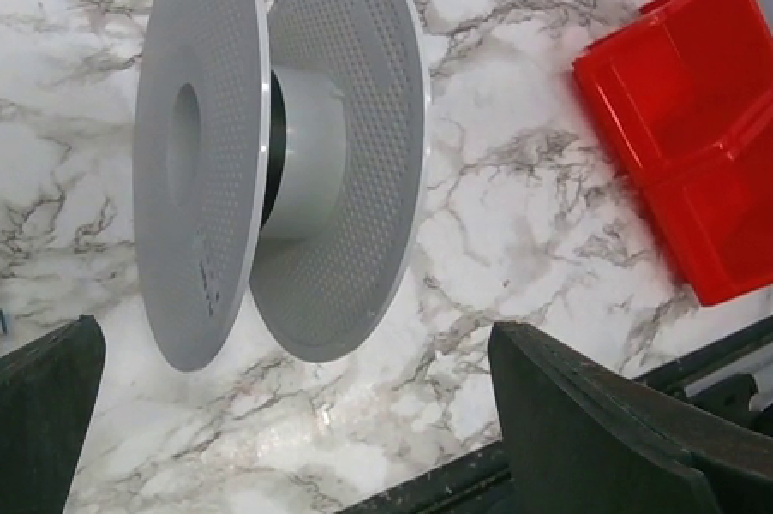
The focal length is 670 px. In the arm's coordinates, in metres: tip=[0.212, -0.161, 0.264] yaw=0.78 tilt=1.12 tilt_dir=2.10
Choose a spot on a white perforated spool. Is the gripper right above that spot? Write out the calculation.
White perforated spool: at (345, 23)
Where the gripper would land: (103, 364)
Offset right in the image: about 0.069 m
Offset up in the image: about 0.145 m
Image right, in the arm's axes = (cos(yaw), sin(yaw)) = (cos(0.78), sin(0.78)) = (0.711, 0.703)
Image up, in the arm's axes = (-sin(yaw), cos(yaw)) = (-0.703, 0.711)
Move = offset right * image right + offset up * image up = 0.069 * (0.711, 0.703) + 0.145 * (-0.703, 0.711) = (-0.053, 0.152) m
Goal = tip + move = (0.212, -0.161) + (-0.053, 0.152) = (0.159, -0.009) m
Length of the move = sqrt((-0.053)^2 + 0.152^2) = 0.161 m
Lined up (within 0.02 m)? 0.161 >= 0.02, so no
